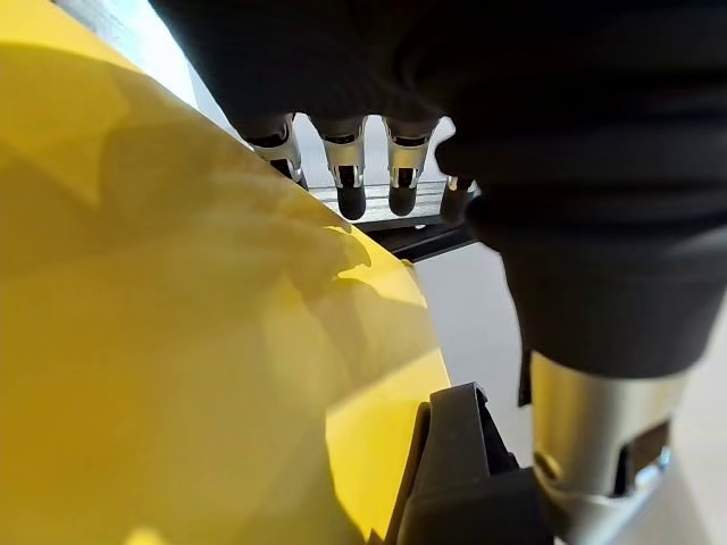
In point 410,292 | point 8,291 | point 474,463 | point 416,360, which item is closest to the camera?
point 8,291

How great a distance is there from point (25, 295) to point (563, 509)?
0.105 meters

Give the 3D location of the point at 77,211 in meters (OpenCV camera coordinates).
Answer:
(-0.052, -0.014, 0.063)

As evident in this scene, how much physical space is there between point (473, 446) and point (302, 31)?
0.375ft

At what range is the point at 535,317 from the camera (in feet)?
0.209

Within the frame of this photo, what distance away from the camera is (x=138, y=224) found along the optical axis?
0.238 feet

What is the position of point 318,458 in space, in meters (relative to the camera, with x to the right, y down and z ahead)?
(-0.013, 0.042, 0.090)

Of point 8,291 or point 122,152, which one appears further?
point 122,152

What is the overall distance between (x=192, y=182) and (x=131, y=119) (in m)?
0.017

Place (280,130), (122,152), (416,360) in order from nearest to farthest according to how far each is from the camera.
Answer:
1. (122,152)
2. (280,130)
3. (416,360)

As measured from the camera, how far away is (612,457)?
68mm

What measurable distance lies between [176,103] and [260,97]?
2.9cm

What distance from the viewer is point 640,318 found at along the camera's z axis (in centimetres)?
5.4

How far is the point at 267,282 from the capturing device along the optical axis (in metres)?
0.101

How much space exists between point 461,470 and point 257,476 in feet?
0.188

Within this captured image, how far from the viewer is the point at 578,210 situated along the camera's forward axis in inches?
2.01

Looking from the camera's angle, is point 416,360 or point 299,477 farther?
point 416,360

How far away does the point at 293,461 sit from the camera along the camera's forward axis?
3.27 inches

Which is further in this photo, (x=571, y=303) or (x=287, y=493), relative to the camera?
(x=287, y=493)

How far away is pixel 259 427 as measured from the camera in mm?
79

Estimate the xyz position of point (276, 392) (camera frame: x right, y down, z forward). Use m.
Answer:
(-0.023, 0.024, 0.087)

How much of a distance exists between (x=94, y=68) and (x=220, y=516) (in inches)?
3.80

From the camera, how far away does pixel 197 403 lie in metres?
0.068
